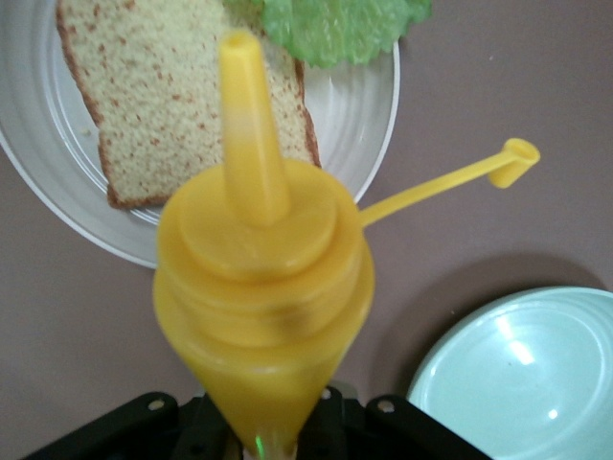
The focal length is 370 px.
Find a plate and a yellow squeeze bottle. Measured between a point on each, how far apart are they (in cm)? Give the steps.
Plate: pixel (48, 129), depth ≈ 18.7 cm
Yellow squeeze bottle: pixel (264, 282), depth ≈ 6.7 cm
Gap in the image plane ≈ 13.9 cm
Depth gap = 18.7 - 6.7 = 12.0 cm
Total distance = √(gap in the image plane² + depth gap²) = √(13.9² + 12.0²) = 18.4 cm
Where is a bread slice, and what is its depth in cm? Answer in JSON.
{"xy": [141, 57], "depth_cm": 17.3}
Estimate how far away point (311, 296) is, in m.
0.068
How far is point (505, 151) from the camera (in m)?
0.170
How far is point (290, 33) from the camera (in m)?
0.156
